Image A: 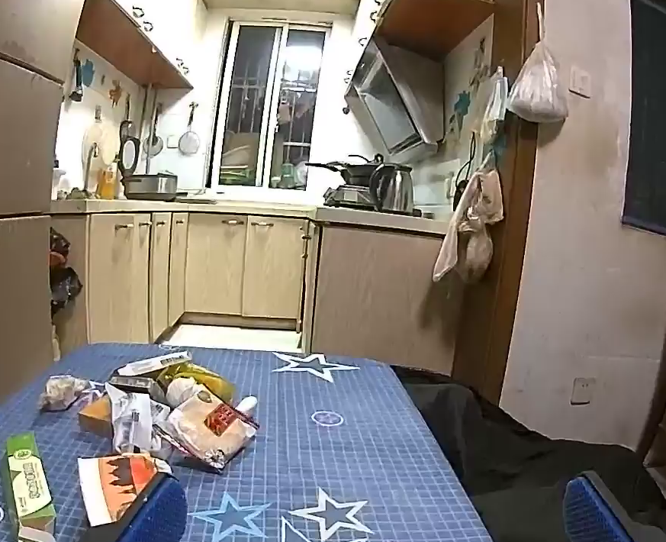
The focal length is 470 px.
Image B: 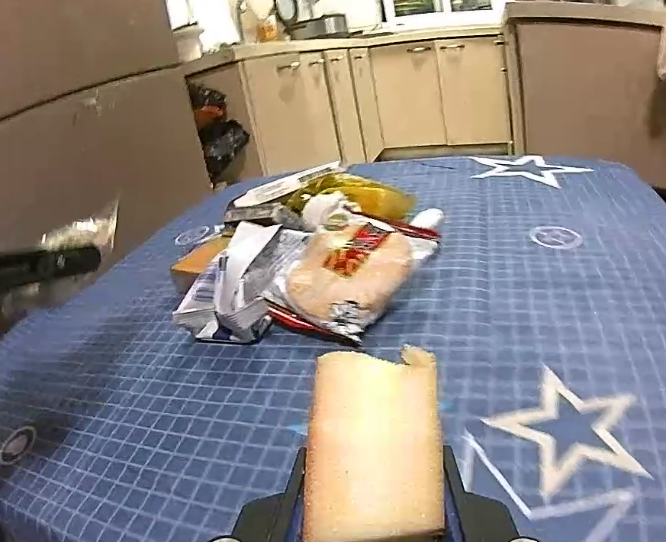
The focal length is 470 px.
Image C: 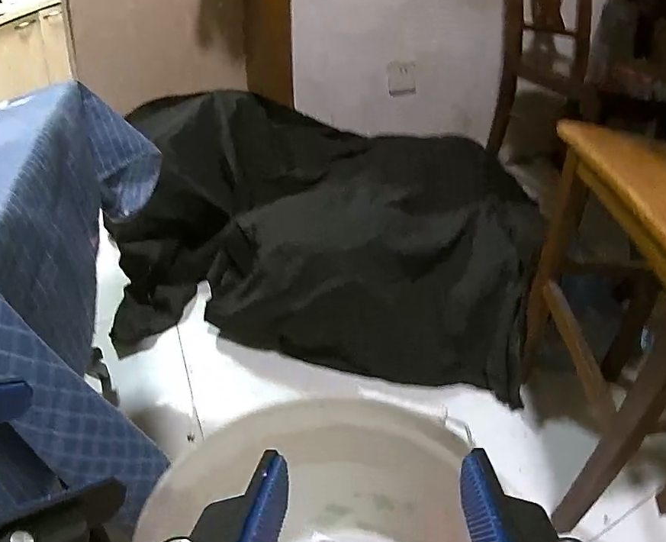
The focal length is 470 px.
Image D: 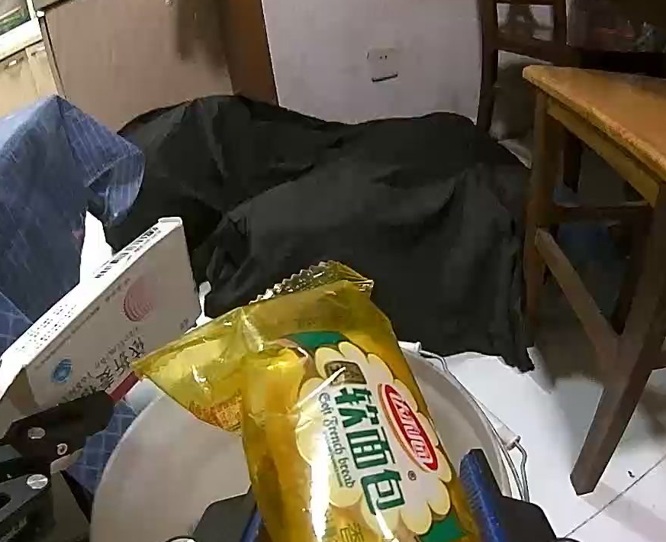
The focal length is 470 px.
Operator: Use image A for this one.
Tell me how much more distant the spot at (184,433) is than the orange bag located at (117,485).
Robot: My estimate is 0.10 m.
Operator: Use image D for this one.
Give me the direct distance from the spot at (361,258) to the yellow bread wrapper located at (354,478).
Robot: 0.68 m or so.
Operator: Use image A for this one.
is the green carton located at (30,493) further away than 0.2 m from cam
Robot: yes
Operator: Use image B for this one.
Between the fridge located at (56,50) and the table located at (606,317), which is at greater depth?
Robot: It's the fridge.
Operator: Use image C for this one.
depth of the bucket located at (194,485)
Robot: Around 0.30 m.
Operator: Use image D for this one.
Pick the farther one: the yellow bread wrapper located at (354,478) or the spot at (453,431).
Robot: It would be the spot at (453,431).
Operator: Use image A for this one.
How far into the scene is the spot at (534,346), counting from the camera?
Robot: Its depth is about 1.35 m.
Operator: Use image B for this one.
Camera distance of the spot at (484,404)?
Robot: 0.21 m from the camera.
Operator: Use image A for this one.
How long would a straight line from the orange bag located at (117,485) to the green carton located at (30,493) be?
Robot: Around 0.09 m, point to point.
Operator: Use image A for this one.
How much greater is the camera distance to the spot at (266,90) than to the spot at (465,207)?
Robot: It's 2.04 m farther away.
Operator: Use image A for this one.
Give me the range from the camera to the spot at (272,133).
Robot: Approximately 3.50 m.
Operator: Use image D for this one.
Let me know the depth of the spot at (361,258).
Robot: The depth is 0.76 m.
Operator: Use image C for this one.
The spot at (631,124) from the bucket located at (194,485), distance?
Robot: Looks like 1.29 m.
